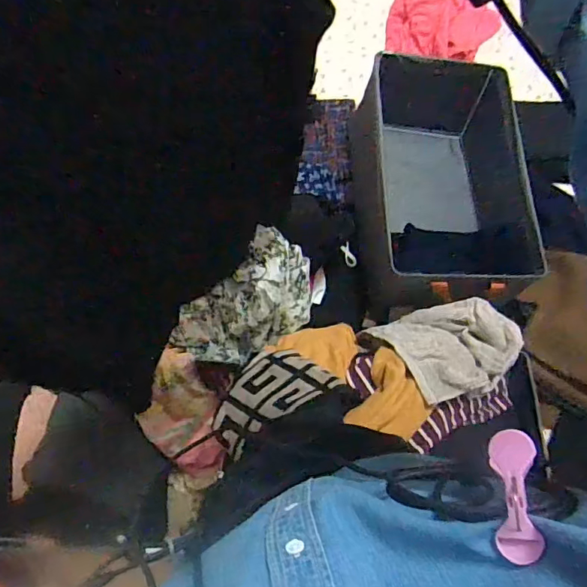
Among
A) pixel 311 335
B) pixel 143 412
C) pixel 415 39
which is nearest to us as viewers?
pixel 311 335

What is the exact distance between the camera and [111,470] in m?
0.864

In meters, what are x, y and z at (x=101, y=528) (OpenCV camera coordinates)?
(-0.322, 0.398, 0.845)

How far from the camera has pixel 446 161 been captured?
1181mm

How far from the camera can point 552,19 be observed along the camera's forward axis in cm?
25.7

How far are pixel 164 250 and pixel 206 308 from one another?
115mm

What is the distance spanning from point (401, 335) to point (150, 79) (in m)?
0.518

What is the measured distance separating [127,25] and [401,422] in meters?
0.638

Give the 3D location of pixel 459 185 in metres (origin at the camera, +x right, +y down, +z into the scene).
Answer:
(0.379, -0.241, 1.164)

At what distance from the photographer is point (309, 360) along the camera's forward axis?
772 millimetres

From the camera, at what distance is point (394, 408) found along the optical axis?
2.277ft

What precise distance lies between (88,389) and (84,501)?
188mm

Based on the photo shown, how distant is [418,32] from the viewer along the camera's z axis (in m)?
1.386

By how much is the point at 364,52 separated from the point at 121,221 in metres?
0.855

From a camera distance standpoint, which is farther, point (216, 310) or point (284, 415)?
point (216, 310)

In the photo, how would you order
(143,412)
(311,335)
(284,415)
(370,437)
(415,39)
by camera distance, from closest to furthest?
1. (370,437)
2. (284,415)
3. (311,335)
4. (143,412)
5. (415,39)

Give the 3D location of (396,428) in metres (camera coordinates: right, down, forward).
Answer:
(0.144, 0.189, 0.681)

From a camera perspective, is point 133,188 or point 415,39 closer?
point 133,188

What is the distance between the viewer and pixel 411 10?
4.539 ft

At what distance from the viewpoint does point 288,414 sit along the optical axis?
71.4 centimetres

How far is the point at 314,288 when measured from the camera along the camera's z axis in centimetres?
98.6

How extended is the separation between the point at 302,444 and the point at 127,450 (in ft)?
1.212
